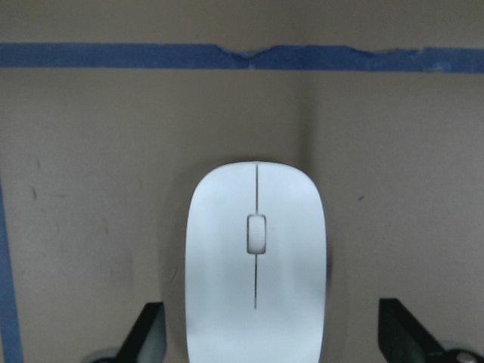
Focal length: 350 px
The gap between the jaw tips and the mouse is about 42 millimeters.
